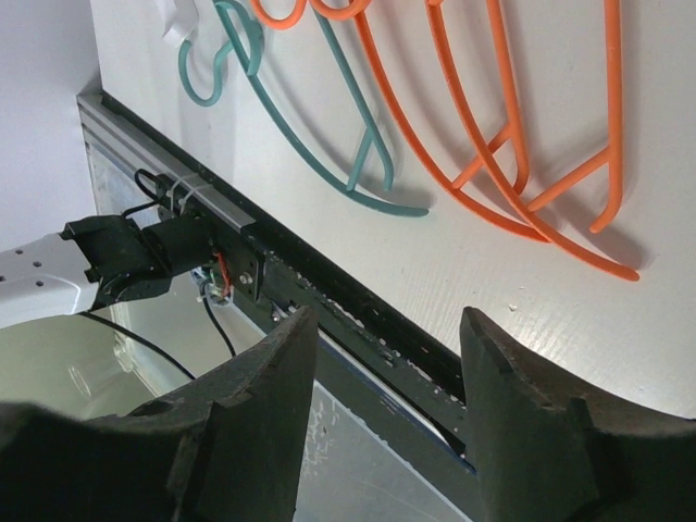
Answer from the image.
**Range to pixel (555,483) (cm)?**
6 centimetres

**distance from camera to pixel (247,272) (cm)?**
53 centimetres

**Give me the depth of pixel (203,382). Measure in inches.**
4 inches

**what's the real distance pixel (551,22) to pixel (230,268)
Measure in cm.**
43 centimetres

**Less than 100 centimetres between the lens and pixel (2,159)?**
yes

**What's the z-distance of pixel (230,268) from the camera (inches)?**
22 inches

